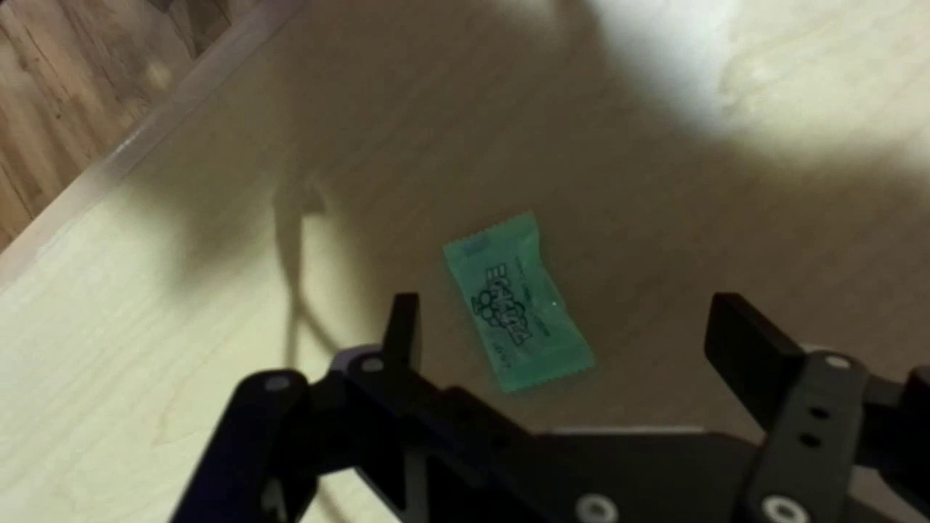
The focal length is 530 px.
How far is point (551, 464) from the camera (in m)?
0.077
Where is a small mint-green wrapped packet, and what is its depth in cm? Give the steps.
Position in the image: (520, 309)
Opposite edges: (485, 229), (549, 379)
Apparent size = sqrt((549 - 485)^2 + (379 - 229)^2) = 163 px
Actual size ≈ 5.9 cm
Distance from the camera = focal length * actual size / apparent size = 530 * 5.9 / 163 = 19.2 cm
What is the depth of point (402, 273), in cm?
20.6
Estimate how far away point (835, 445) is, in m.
0.085
